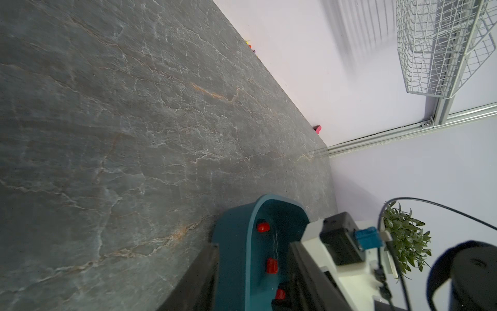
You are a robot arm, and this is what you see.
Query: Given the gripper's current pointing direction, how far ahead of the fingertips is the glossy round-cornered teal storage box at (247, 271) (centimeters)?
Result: 2.1cm
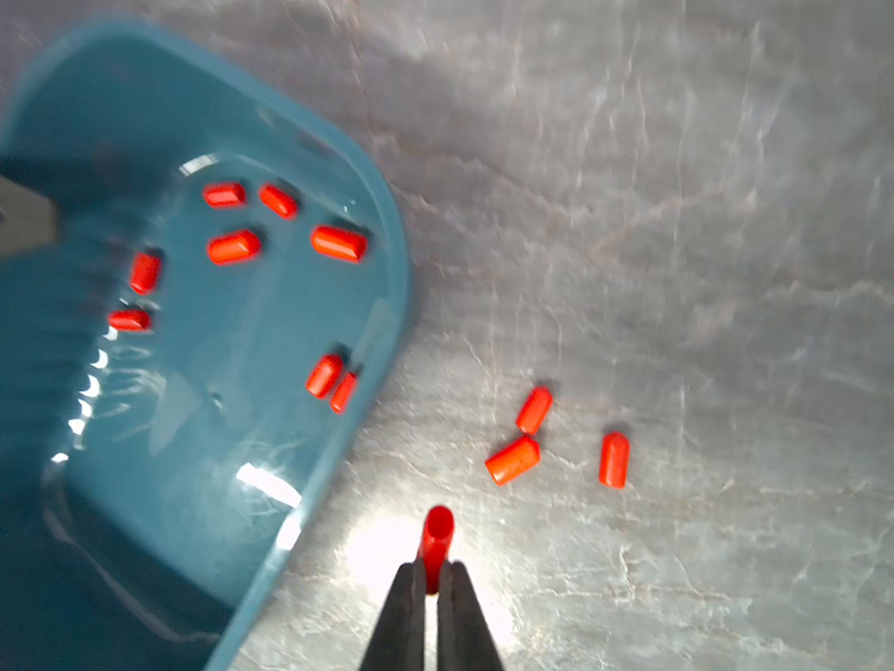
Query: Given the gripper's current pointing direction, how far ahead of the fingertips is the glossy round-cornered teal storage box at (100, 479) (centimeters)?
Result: 10.3cm
